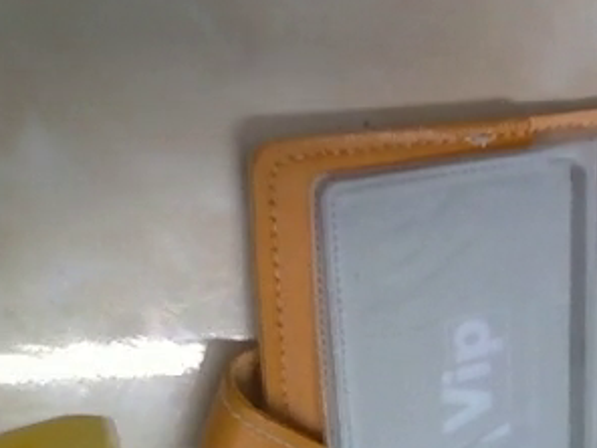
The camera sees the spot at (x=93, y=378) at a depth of 151 mm.
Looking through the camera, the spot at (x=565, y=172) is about 157 mm away.
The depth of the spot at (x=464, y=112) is 156 mm.
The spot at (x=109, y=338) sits 149 mm from the camera.
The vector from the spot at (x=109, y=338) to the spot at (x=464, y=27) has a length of 88 mm.
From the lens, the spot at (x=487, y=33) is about 153 mm away.
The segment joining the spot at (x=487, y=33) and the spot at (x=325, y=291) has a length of 60 mm.
